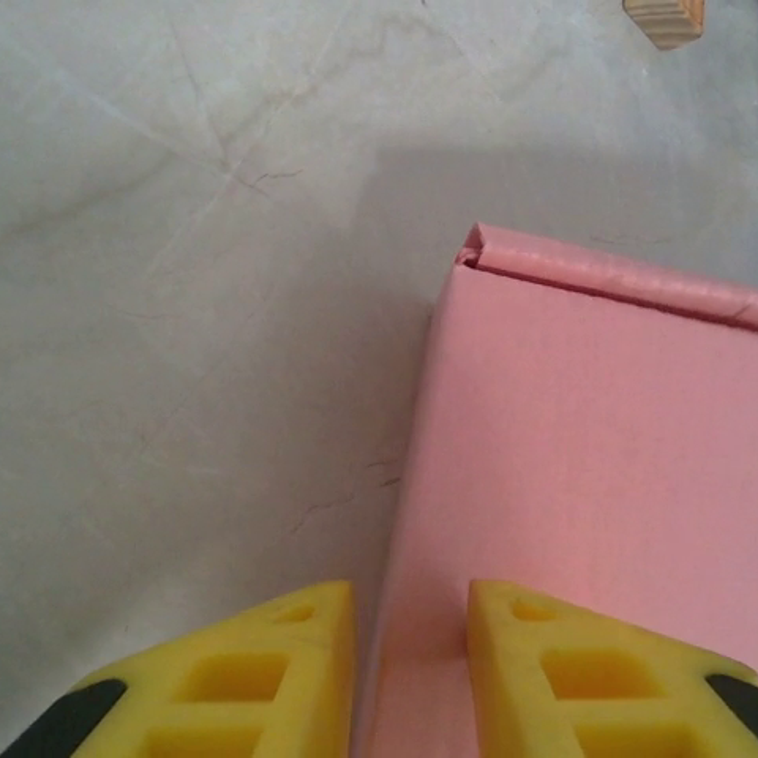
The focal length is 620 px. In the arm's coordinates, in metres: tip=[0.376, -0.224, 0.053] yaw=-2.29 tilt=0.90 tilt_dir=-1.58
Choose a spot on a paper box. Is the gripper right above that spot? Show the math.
Paper box: at (652, 474)
Where the gripper would land: (411, 615)
Gap right in the picture ≈ 0.039 m
Gap up in the picture ≈ 0.019 m
Picture right, in the arm's axes = (cos(yaw), sin(yaw)) = (cos(-2.29), sin(-2.29)) = (-0.659, -0.752)
Picture up, in the arm's axes = (-sin(yaw), cos(yaw)) = (0.752, -0.659)
Move = gap right * picture right + gap up * picture up = 0.039 * (-0.659, -0.752) + 0.019 * (0.752, -0.659) = (-0.011, -0.042) m
New position = tip + move = (0.376, -0.224) + (-0.011, -0.042) = (0.365, -0.266) m
Length of the move = sqrt((-0.011)^2 + (-0.042)^2) = 0.043 m
Lined up (within 0.02 m)? 0.043 >= 0.02, so no
